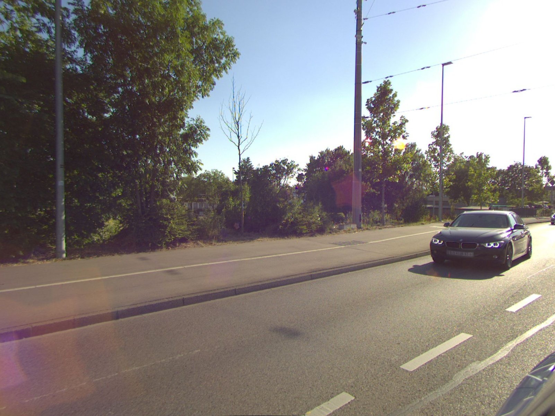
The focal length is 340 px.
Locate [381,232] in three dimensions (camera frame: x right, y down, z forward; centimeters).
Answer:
(477, 108, 1606)

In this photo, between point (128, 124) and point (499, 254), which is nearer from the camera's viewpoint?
point (499, 254)

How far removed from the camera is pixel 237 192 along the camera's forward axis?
17.7m

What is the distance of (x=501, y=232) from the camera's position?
8.75m

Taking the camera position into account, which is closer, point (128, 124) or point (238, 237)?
point (128, 124)

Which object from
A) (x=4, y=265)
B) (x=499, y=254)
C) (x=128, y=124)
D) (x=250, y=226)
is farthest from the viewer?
(x=250, y=226)

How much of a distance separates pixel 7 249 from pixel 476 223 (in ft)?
41.8

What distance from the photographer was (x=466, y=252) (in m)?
8.83

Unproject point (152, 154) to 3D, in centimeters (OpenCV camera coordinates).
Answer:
(-361, -149, 973)

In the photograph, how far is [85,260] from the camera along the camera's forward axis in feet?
25.2

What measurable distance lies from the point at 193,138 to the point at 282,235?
4.92m

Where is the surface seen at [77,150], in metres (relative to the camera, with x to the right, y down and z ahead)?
(-5.22, -1.44, 8.76)

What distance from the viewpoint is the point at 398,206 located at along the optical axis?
7682cm

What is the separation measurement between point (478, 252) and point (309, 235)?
6340 mm

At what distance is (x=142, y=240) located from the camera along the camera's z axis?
974cm

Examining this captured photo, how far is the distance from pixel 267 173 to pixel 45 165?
856cm

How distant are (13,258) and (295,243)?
25.1 ft

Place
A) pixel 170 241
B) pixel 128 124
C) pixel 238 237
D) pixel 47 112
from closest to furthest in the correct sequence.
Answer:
pixel 47 112, pixel 128 124, pixel 170 241, pixel 238 237

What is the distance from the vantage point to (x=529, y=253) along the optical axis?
35.5 feet

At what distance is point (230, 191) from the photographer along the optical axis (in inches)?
704

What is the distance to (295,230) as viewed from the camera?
13876 millimetres

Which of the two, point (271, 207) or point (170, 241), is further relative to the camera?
point (271, 207)

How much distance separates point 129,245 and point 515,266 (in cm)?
1000
